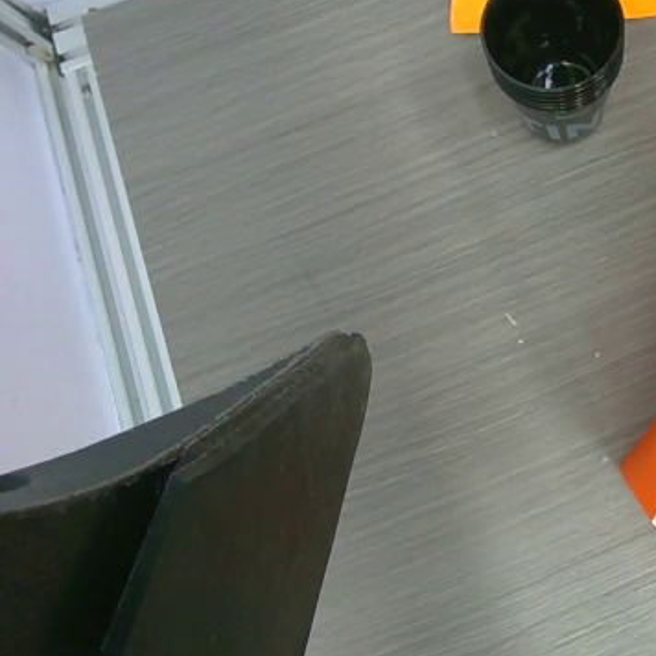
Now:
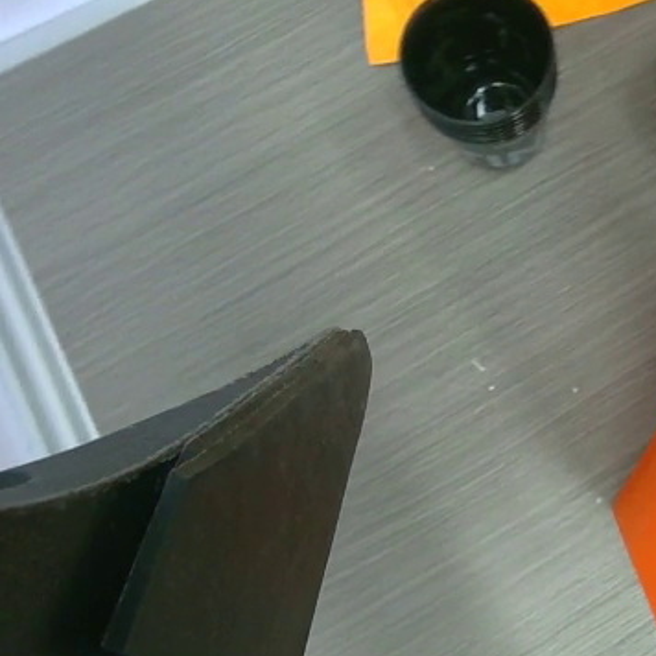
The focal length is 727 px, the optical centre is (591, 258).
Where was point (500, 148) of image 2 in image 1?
[560, 119]
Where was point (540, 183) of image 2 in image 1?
[592, 160]
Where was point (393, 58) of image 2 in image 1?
[474, 29]
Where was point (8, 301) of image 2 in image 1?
[101, 202]
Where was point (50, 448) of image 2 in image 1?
[118, 338]
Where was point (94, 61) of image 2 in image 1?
out of view
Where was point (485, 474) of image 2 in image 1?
[503, 419]
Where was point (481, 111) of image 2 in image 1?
[548, 85]
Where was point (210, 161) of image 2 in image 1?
[296, 101]
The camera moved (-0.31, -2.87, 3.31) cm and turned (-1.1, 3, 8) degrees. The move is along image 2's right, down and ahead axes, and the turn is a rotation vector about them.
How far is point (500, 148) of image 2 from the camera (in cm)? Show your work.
Same point in image 1: (560, 119)
Lens distortion: small
With the camera's turn undone = (560, 119) rotated by (1.1, -3, -8) degrees = (501, 112)
Disparity in y = 112 - 148 = -36 px
Pixels from centre = 112 - 258 = -146 px
Depth = (focal length * move down - pixels from centre * move ahead) / disparity = (727 * (-2.87) - (-146) * 3.31) / (-36) = (-2086.49 - (-483.26)) / (-36) = -1603.23 / (-36) = 44.5 cm
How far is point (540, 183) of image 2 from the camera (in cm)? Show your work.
Same point in image 1: (592, 160)
Lens distortion: small
With the camera's turn undone = (592, 160) rotated by (1.1, -3, -8) degrees = (539, 149)
Disparity in y = 149 - 183 = -34 px
Pixels from centre = 149 - 258 = -109 px
Depth = (focal length * move down - pixels from centre * move ahead) / disparity = (727 * (-2.87) - (-109) * 3.31) / (-34) = (-2086.49 - (-360.79)) / (-34) = -1725.7 / (-34) = 50.8 cm
